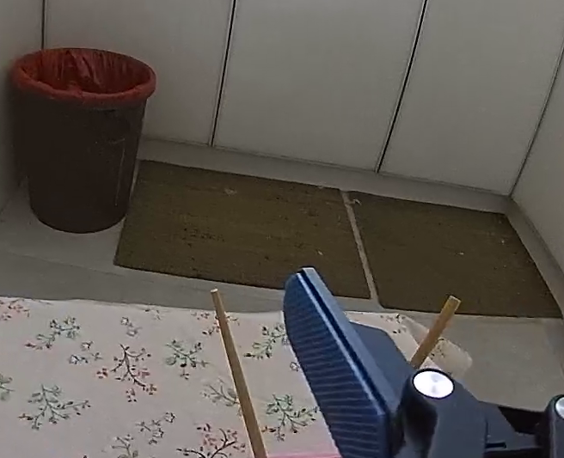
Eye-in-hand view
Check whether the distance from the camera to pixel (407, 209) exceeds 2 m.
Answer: no
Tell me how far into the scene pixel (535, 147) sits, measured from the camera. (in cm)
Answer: 126.1 cm or so.
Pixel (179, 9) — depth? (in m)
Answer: Approximately 1.002 m.
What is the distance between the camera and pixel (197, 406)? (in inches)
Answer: That's 17.5 in.
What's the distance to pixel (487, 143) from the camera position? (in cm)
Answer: It's roughly 126.1 cm from the lens.
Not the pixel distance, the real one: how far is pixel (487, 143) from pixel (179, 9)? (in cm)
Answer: Looks like 81.4 cm.
